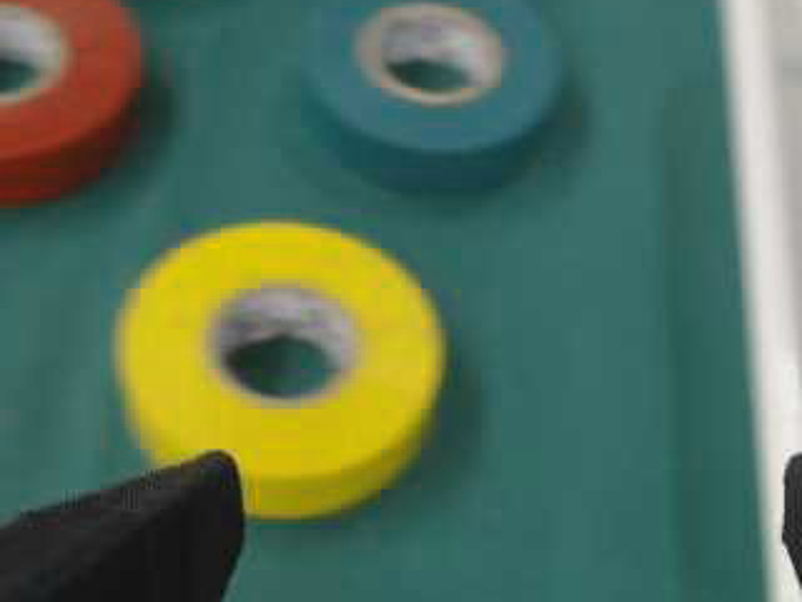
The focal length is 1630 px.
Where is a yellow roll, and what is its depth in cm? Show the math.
Location: (244, 284)
Endpoints: (119, 371), (442, 371)
Apparent span = 442 - 119 = 323 px
Actual span: about 7.4 cm
Depth = focal length * actual span / apparent span = 1630 * 7.4 / 323 = 37.3 cm
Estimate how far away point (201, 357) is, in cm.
37.6
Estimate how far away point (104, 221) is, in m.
0.416
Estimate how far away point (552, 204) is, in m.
0.442
